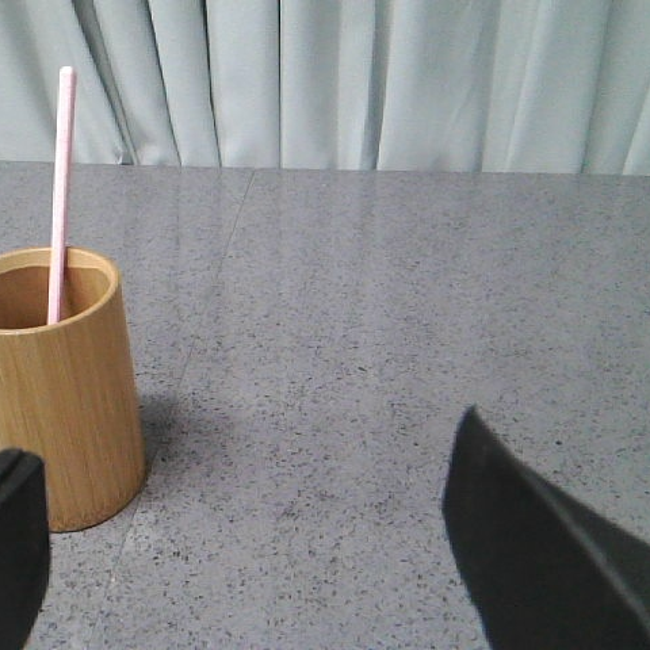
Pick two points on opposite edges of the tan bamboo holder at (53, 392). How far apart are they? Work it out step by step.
Actual size ≈ 15.0 cm
Edges: (18, 251), (104, 519)
Size in pixels = √((104 − 18)² + (519 − 251)²) = 281 px
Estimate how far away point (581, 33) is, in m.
0.644
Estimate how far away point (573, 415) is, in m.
0.418
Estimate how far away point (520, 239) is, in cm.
61.0
